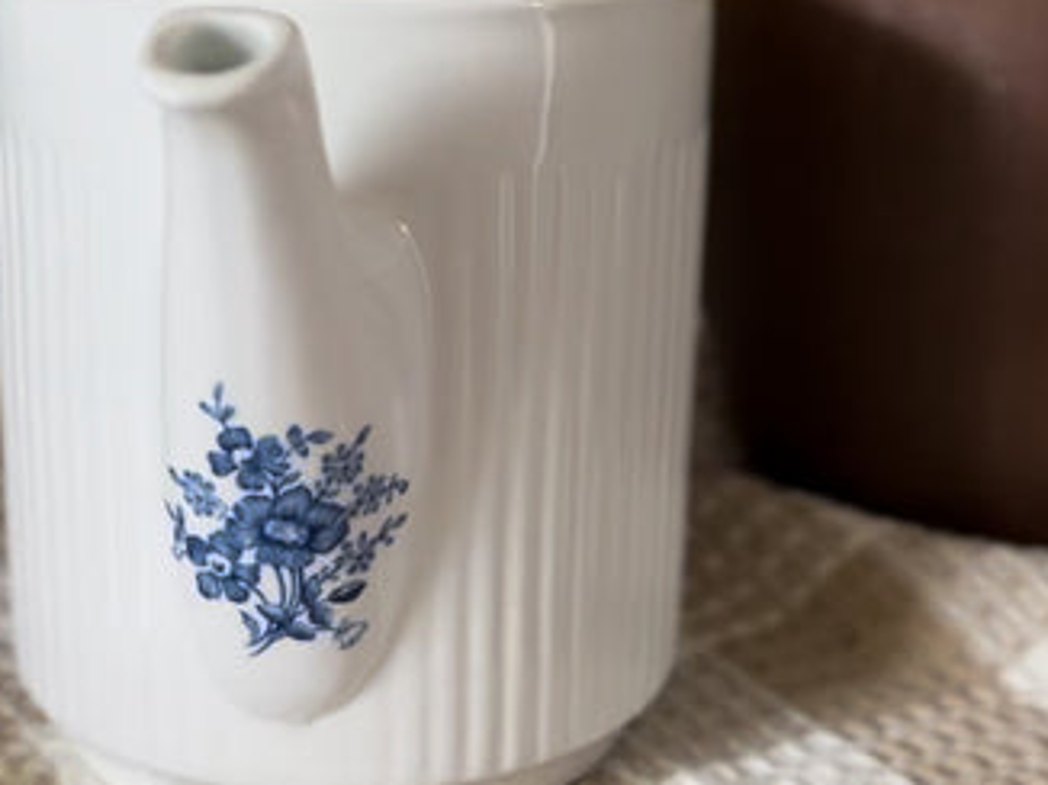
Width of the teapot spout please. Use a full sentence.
For the teapot spout, the width is 3.9 centimetres.
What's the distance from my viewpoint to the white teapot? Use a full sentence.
From the lens, the white teapot is about 48.8 centimetres away.
